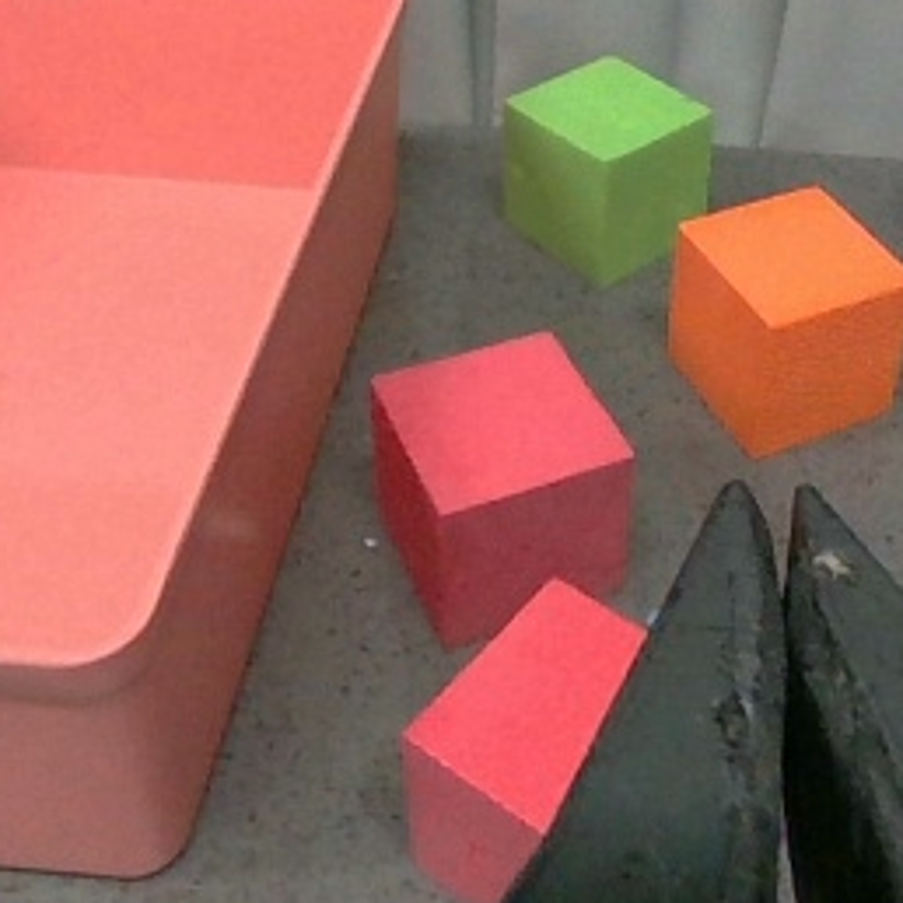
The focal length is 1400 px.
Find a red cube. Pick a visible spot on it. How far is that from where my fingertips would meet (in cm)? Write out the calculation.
Where the fingertips would meet: pixel (743, 577), depth ≈ 10.2 cm
Red cube: pixel (526, 733), depth ≈ 32.2 cm
Forward = object depth - fingertip depth = 32.2 - 10.2 = 22.0 cm
Right of the fingertips ≈ -3.1 cm
Down from the fingertips ≈ 8.2 cm
Total distance = √(forward² + right² + down²) = √(22.0² + (-3.1)² + 8.2²) = 23.7 cm
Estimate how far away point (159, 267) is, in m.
0.55
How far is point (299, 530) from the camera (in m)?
0.45
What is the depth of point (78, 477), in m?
0.46
